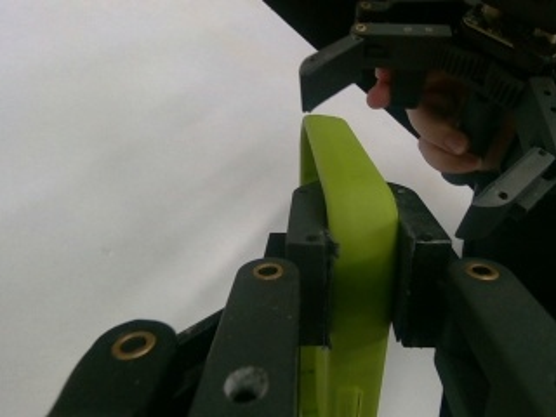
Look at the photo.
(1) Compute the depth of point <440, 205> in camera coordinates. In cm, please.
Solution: 43.9 centimeters
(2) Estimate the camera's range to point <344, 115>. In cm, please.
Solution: 44.8 centimeters
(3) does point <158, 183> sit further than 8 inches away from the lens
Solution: Yes
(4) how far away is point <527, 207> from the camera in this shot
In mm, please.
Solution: 133 millimeters
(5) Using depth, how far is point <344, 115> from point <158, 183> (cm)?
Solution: 26.0 centimeters
